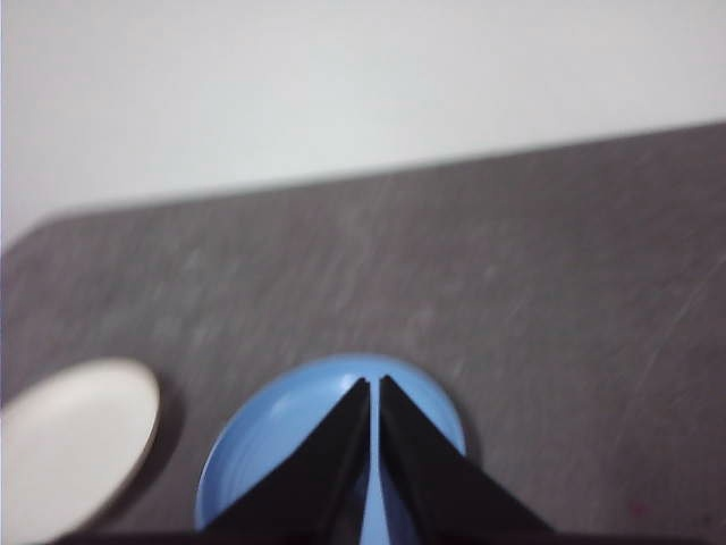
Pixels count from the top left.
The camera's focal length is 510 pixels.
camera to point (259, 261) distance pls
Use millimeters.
About 653 millimeters from the camera.

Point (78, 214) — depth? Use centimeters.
It's 92.6 centimeters away.

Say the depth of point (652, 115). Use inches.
Around 26.5 inches.

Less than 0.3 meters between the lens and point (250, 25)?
nope

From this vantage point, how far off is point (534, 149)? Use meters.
About 0.718 meters.

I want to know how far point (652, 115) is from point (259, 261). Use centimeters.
I'd say 54.7 centimeters.

